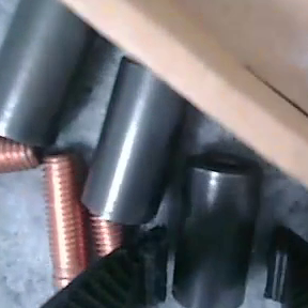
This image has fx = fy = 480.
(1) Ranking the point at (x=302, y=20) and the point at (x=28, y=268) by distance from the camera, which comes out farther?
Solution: point at (x=28, y=268)
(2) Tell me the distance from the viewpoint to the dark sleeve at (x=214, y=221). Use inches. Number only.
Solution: 4.2
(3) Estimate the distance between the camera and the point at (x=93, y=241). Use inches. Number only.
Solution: 4.8
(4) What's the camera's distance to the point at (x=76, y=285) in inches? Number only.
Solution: 4.1
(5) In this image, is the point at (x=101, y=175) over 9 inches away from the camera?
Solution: no
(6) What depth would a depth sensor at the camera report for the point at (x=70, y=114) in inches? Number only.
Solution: 4.7
